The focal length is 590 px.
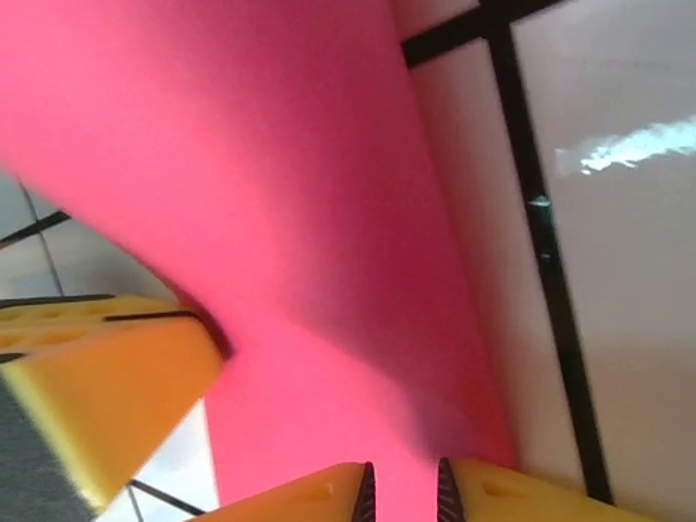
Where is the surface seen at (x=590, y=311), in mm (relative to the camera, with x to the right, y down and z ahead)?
(30, 6, 71)

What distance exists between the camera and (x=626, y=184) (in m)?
0.064

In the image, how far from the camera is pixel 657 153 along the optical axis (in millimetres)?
60

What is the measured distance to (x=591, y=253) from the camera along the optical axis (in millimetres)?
69

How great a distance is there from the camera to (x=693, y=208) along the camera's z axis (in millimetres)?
59

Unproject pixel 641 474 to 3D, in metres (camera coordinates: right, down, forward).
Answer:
(0.037, 0.027, 0.071)

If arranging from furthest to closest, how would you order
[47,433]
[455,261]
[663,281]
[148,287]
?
1. [148,287]
2. [47,433]
3. [455,261]
4. [663,281]

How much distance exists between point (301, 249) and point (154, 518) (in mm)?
168

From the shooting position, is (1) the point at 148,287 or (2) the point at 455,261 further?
(1) the point at 148,287

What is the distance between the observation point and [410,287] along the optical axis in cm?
8.9

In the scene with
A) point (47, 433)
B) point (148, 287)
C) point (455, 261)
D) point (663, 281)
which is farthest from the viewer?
point (148, 287)

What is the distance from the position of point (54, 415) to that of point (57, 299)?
63mm

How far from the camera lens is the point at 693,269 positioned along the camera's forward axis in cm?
6.1

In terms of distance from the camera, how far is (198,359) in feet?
0.445

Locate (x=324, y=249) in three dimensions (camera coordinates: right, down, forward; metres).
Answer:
(-0.004, -0.002, 0.096)

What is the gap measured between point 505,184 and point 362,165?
0.022 m

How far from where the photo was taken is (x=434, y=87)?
0.079 meters

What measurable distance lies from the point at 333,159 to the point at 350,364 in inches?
1.42

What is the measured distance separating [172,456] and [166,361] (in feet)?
0.238

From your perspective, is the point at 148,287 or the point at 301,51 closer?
the point at 301,51

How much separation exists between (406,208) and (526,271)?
20mm

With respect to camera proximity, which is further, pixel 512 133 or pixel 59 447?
pixel 59 447

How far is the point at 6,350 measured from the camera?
4.94 inches
